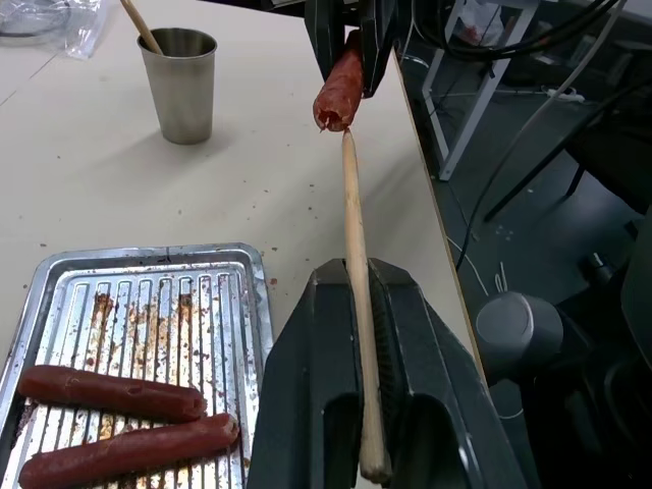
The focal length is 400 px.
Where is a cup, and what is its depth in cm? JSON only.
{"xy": [187, 86], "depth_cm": 32.2}
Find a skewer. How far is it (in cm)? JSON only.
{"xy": [351, 205], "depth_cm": 10.8}
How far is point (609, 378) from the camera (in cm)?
33.9
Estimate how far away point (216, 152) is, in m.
0.364
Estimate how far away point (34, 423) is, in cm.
19.1
